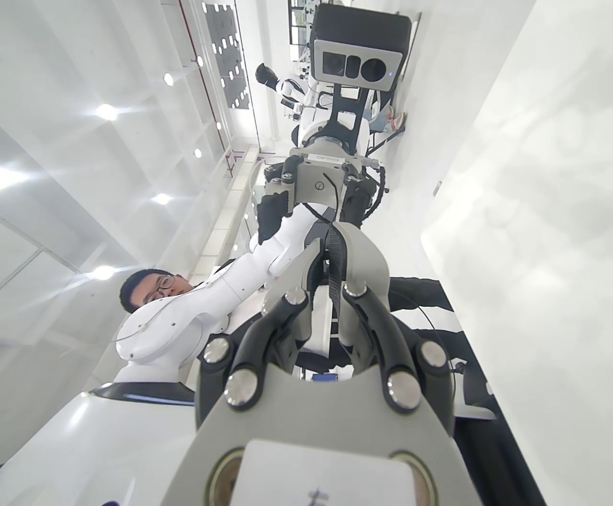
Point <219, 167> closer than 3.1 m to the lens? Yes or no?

no

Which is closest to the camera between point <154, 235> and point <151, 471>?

point <151, 471>

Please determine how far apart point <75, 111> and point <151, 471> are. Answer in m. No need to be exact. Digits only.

4.8

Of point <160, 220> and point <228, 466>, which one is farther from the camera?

point <160, 220>

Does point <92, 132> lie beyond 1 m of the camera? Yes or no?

yes

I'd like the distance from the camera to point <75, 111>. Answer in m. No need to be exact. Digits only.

3.0

